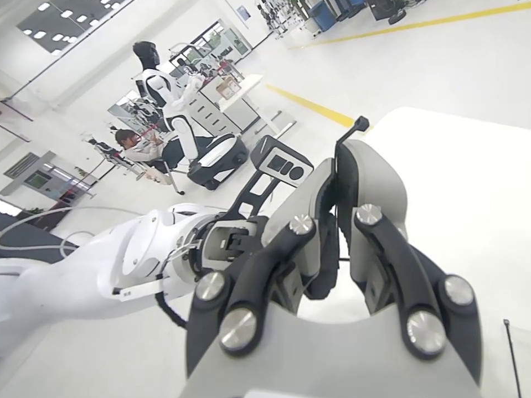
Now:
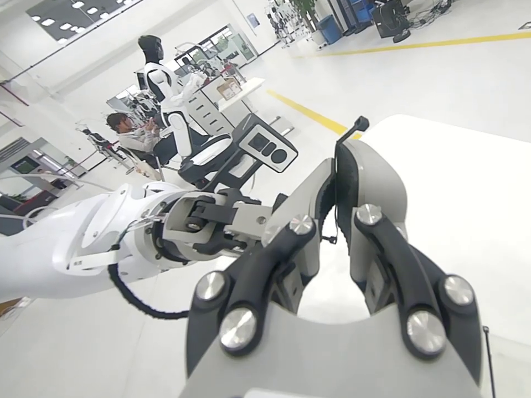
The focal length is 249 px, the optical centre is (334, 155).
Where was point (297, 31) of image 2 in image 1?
[289, 20]
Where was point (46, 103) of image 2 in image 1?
[49, 116]
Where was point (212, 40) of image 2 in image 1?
[204, 37]
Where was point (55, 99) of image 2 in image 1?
[57, 112]
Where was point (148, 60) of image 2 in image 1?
[145, 67]
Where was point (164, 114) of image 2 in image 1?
[167, 119]
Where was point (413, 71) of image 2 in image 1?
[412, 53]
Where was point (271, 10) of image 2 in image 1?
[260, 1]
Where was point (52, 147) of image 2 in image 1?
[61, 159]
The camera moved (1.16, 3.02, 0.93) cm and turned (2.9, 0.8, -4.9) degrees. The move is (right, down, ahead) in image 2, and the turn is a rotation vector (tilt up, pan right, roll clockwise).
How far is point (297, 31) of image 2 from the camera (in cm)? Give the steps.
Same point in image 1: (289, 20)
Lens distortion: small
Without the rotation = (289, 20) rotated by (-2.9, -0.8, 4.9) degrees = (298, 32)
Disparity in x = 298 - 297 = 1 px, too small to triangulate
Depth ~ 583.1 cm
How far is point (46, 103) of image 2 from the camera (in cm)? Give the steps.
Same point in image 1: (49, 116)
Lens distortion: small
Without the rotation = (49, 116) rotated by (-2.9, -0.8, 4.9) degrees = (47, 104)
Disparity in x = 47 - 46 = 1 px, too small to triangulate
Depth ~ 467.2 cm
